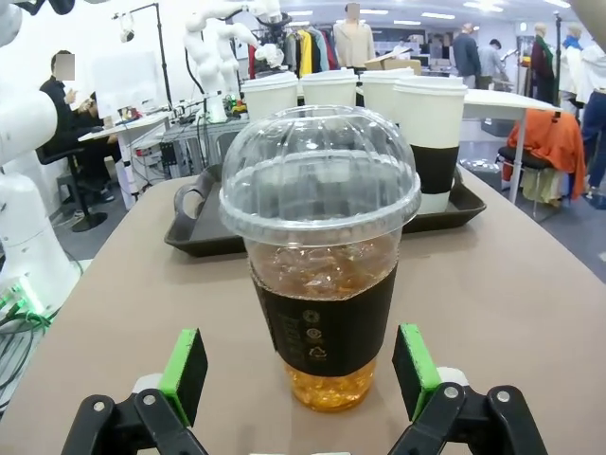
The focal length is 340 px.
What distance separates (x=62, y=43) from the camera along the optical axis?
7.213 feet

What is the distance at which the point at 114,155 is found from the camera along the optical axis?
2.939 meters

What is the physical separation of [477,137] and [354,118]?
14.975 feet

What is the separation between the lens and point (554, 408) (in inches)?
6.67

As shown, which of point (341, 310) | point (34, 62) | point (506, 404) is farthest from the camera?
point (34, 62)

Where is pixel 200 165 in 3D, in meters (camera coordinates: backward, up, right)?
(-2.168, 0.468, -0.685)

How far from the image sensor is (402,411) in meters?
0.197

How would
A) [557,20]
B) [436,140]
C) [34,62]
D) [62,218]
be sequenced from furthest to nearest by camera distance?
[62,218]
[34,62]
[557,20]
[436,140]

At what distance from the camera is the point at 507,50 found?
458.4 cm

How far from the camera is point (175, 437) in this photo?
7.6cm

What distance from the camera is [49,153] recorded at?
7.089 feet

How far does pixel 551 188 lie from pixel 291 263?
9.070 feet

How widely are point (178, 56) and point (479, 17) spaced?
18.192ft

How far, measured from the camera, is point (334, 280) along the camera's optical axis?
0.446ft

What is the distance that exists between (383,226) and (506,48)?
6613mm

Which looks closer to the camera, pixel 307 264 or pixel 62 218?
pixel 307 264

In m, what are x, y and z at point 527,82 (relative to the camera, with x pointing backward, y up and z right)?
(-3.611, 2.069, 3.022)

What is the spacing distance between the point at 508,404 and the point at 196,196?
49.4cm

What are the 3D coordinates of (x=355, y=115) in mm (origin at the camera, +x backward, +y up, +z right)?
(-131, 48, 21)

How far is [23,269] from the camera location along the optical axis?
46.2 centimetres

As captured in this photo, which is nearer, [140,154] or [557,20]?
[557,20]

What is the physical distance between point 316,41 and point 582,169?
290.3cm

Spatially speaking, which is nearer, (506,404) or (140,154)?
(506,404)
